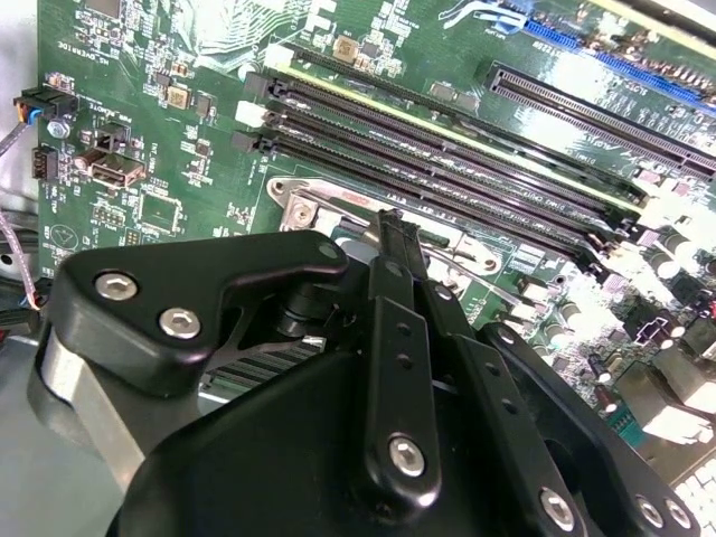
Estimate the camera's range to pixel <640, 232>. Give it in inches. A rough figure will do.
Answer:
Around 6in.
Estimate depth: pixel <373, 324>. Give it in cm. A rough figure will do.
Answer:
Around 9cm.
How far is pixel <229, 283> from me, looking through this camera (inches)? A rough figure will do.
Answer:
Around 3in.
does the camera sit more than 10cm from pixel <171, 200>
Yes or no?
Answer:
Yes.
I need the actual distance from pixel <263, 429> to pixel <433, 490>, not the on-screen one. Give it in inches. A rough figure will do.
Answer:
Around 1in.
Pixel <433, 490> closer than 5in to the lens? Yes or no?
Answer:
Yes.
